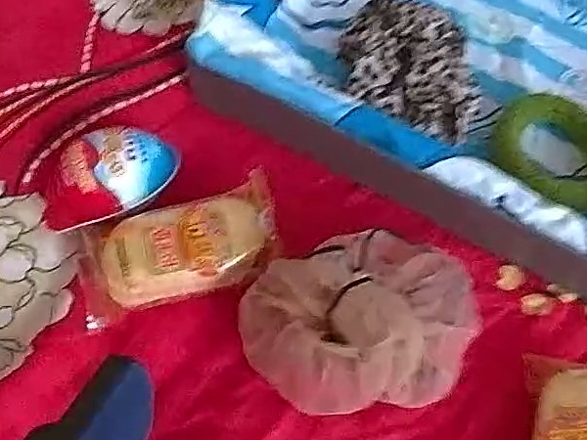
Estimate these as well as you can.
Give a pixel on a pink scrunchie, and its distance along the optical axis in millimeters. If it isn't there, say "missing".
Answer: (360, 330), 232 mm
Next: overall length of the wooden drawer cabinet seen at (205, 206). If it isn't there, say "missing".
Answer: missing
